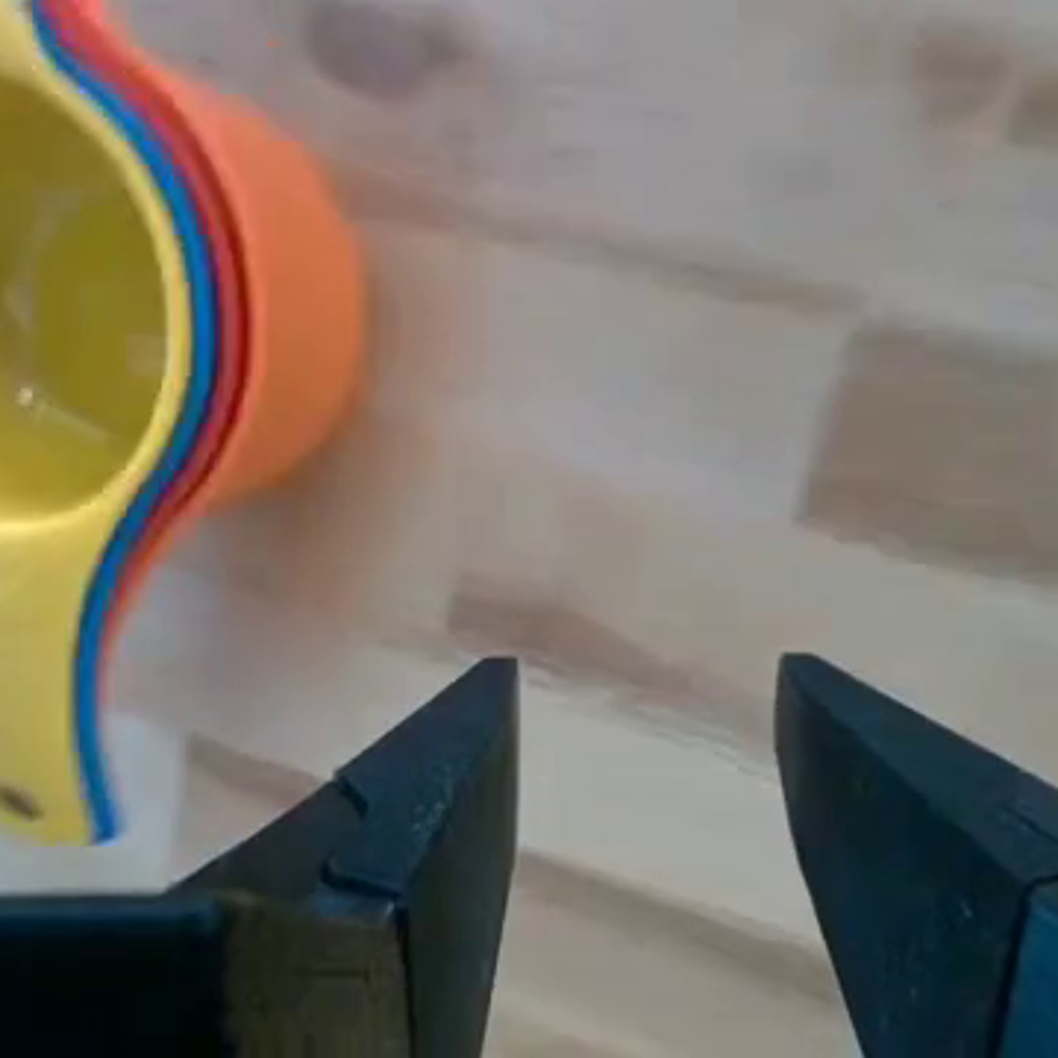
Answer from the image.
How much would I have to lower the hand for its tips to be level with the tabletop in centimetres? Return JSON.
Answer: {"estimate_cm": 8.3}
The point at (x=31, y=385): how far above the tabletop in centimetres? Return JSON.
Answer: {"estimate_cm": 3.5}
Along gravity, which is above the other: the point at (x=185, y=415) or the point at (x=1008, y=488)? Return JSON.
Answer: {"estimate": "point at (x=185, y=415)"}
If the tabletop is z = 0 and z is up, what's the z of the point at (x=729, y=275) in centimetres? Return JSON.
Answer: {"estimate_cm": 0.0}
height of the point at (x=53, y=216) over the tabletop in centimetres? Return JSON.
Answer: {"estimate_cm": 3.4}
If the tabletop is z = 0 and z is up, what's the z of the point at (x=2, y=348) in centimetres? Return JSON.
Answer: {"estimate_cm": 3.7}
